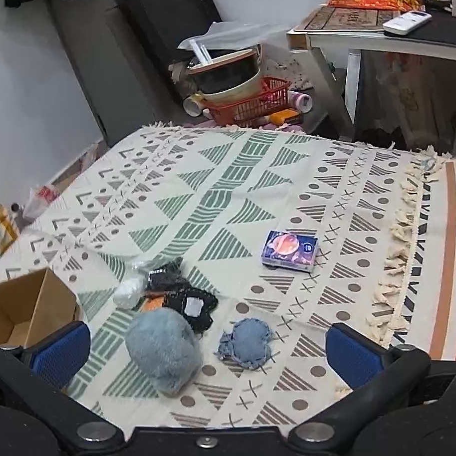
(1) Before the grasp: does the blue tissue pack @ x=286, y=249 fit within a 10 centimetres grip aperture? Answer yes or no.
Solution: Yes
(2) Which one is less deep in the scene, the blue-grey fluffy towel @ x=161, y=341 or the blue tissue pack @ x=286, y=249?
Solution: The blue-grey fluffy towel
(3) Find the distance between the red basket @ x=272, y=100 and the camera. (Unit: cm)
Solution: 83.6 centimetres
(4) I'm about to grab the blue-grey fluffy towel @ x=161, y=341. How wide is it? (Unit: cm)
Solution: 9.4 centimetres
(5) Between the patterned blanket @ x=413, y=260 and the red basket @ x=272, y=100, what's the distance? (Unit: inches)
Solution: 21.2 inches
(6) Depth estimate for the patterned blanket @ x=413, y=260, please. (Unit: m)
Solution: 0.447 metres
